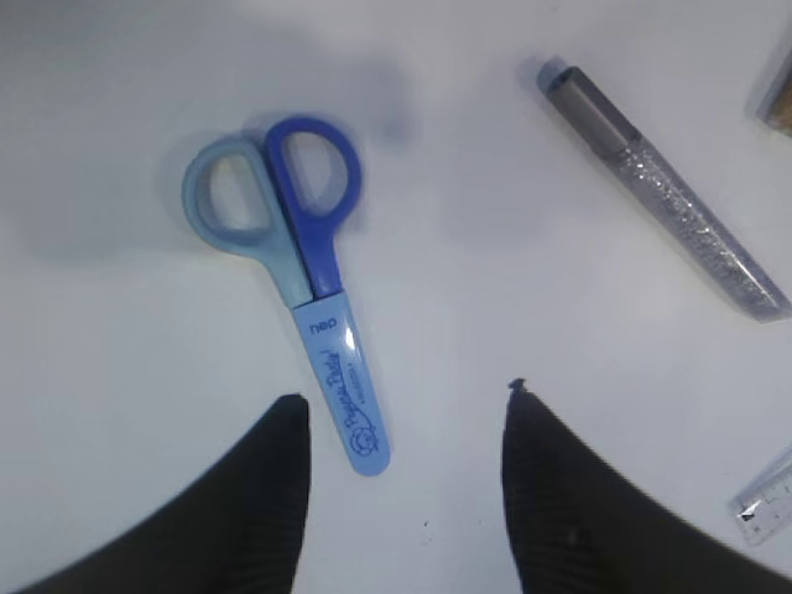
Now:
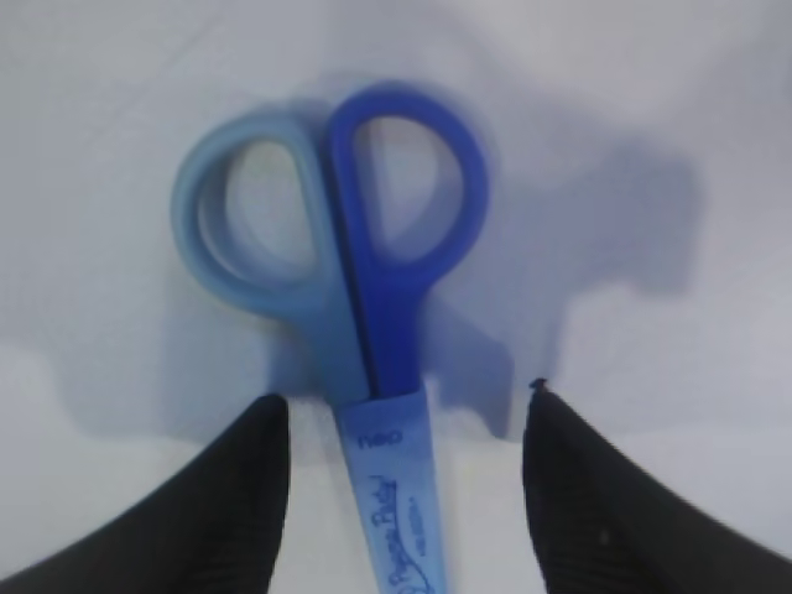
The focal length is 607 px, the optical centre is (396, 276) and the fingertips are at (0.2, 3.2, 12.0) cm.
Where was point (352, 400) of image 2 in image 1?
[302, 303]
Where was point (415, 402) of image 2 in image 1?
[341, 299]
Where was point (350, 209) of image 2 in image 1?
[285, 186]
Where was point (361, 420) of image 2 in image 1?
[310, 314]
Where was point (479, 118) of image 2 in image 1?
[350, 129]
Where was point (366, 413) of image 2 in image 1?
[312, 310]
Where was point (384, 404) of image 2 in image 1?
[322, 302]
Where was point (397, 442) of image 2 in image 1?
[335, 326]
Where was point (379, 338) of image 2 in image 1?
[313, 261]
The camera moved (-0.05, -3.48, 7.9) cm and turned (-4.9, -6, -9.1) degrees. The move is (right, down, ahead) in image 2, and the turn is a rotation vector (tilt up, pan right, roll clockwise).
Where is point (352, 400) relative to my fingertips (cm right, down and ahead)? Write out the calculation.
In image 1: (302, 303)
Lens distortion: small
Corrected for the turn = (302, 303) rotated by (4.9, 6, 9.1) degrees = (367, 241)
Shift in y = 241 - 400 = -159 px
Pixels from centre = 241 - 276 = -35 px
Depth = (focal length * move down - pixels from centre * move ahead) / shift = (607 * (-3.48) - (-35) * 7.9) / (-159) = (-2112.36 - (-276.5)) / (-159) = -1835.86 / (-159) = 11.5 cm
Right of the camera = (x - centre x) * depth / focal length = (352 - 396) * 11.5 / 607 = -0.8 cm
Down from the camera = (y - centre y) * depth / focal length = (400 - 276) * 11.5 / 607 = 2.3 cm
Offset = (right, down, depth) - fingertips = (-0.8, 2.3, 11.5) - (0.2, 3.2, 12.0) = (-1.0, -0.9, -0.5) cm
Between the fingers? yes
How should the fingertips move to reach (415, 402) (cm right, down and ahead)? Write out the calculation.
In image 1: (341, 299)
Lens distortion: small
Corrected for the turn = (341, 299) rotated by (4.9, 6, 9.1) degrees = (406, 243)
Shift in y = 243 - 402 = -159 px
Pixels from centre = 243 - 276 = -33 px
Depth = (focal length * move down - pixels from centre * move ahead) / shift = (607 * (-3.48) - (-33) * 7.9) / (-159) = (-2112.36 - (-260.7)) / (-159) = -1851.66 / (-159) = 11.6 cm
Right of the camera = (x - centre x) * depth / focal length = (415 - 396) * 11.6 / 607 = 0.4 cm
Down from the camera = (y - centre y) * depth / focal length = (402 - 276) * 11.6 / 607 = 2.4 cm
Offset = (right, down, depth) - fingertips = (0.4, 2.4, 11.6) - (0.2, 3.2, 12.0) = (0.2, -0.8, -0.4) cm
Between the fingers? yes
